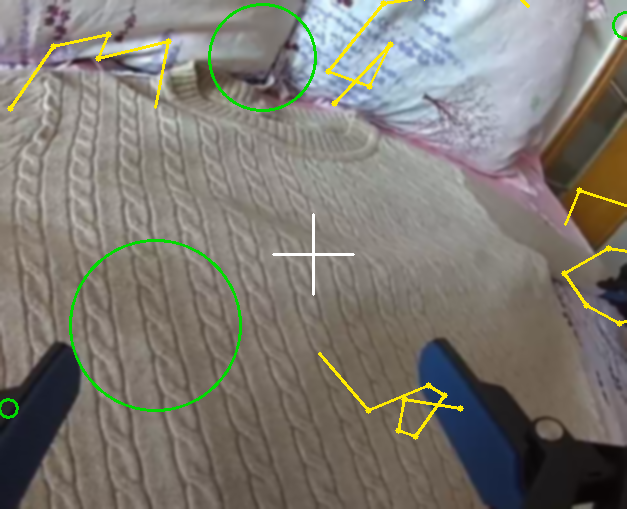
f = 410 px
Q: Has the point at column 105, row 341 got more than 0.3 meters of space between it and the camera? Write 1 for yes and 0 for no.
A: 0
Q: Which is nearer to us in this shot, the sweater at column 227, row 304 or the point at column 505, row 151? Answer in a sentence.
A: Checking the sweater at column 227, row 304 against the point at column 505, row 151, the one with less depth is the sweater at column 227, row 304.
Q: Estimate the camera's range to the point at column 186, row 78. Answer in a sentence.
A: Seen from the camera, the point at column 186, row 78 lies at a depth of 0.298 meters.
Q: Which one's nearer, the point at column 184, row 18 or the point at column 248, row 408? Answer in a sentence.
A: Comparing the point at column 184, row 18 with the point at column 248, row 408, the nearer to the camera is the point at column 248, row 408.
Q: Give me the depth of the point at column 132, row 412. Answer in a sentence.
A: Seen from the camera, the point at column 132, row 412 lies at a depth of 0.138 meters.
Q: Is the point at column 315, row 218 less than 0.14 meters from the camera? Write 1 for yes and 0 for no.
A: 0
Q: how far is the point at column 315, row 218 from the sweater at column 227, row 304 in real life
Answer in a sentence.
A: The real-world distance between the sweater at column 227, row 304 and the point at column 315, row 218 is approximately 0.104 meters.
